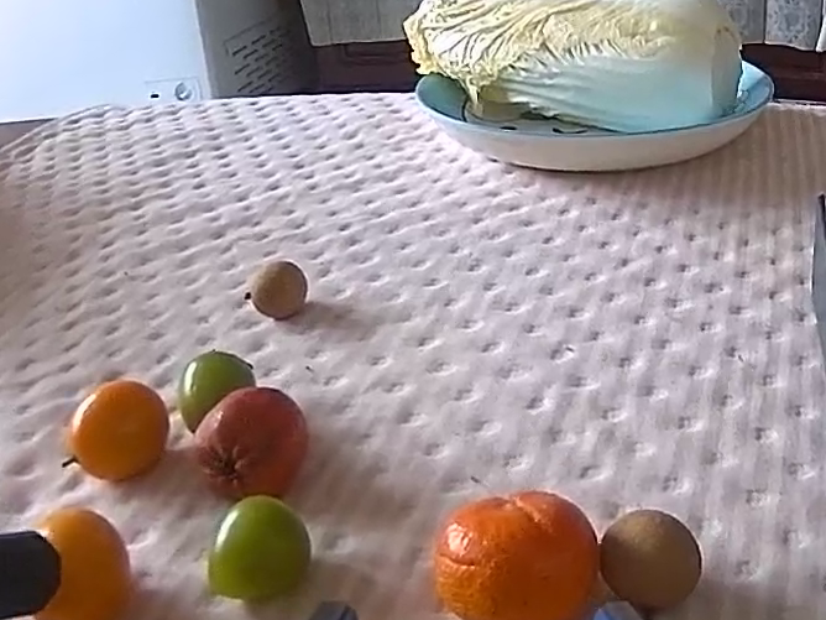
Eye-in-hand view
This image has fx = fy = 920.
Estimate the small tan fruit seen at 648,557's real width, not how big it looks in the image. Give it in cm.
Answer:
2.5 cm
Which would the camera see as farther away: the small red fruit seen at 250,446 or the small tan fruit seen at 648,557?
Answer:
The small red fruit
